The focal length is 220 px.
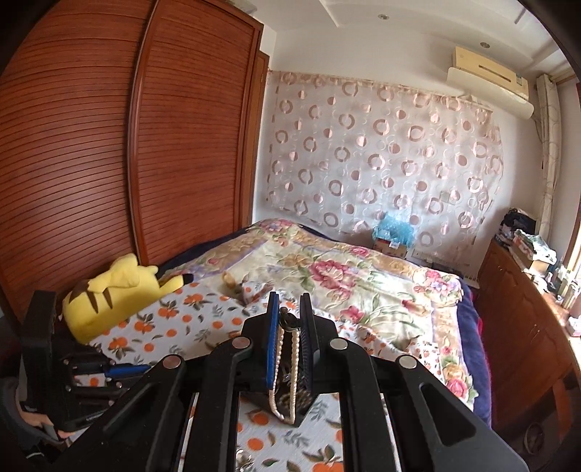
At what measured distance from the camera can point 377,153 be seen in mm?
1739

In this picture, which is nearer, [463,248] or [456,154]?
[456,154]

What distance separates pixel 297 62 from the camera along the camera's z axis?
5.565 feet

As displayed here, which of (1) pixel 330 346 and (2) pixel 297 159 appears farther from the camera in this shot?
(2) pixel 297 159

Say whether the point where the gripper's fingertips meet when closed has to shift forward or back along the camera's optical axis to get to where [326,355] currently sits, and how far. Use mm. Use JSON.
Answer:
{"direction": "back", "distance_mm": 52}

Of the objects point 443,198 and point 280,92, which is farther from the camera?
point 280,92

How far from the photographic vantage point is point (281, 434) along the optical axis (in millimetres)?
228

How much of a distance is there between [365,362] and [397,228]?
6.640 feet

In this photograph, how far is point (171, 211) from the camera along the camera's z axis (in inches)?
37.21

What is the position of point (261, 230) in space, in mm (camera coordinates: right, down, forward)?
(-181, -91, 1431)

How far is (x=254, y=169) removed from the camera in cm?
225.5

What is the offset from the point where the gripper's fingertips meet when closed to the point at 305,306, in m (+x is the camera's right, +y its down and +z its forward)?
(0.007, -0.006, -0.020)

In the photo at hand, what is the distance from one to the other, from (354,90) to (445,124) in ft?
2.81

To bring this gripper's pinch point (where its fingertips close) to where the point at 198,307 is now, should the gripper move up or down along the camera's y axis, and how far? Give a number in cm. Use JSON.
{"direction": "down", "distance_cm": 9.9}

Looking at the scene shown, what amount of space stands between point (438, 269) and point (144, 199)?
213.4cm

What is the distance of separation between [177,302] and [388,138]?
6.350 ft

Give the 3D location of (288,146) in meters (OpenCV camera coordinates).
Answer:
(-0.010, -0.978, 2.076)

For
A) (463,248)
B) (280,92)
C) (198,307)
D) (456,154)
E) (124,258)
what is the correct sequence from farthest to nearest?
(280,92) > (463,248) > (456,154) > (124,258) > (198,307)

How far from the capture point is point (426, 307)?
0.93 meters

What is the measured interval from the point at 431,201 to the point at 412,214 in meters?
0.23

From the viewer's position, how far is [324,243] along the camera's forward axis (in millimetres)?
1439

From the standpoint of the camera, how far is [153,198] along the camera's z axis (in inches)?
32.55

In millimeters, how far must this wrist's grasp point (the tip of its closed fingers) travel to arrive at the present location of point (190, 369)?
74

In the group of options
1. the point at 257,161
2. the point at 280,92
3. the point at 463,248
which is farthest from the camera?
the point at 257,161

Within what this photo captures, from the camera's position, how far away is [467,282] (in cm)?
155.0

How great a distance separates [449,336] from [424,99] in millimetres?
1808

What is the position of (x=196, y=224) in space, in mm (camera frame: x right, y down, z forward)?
(-498, -110, 1131)
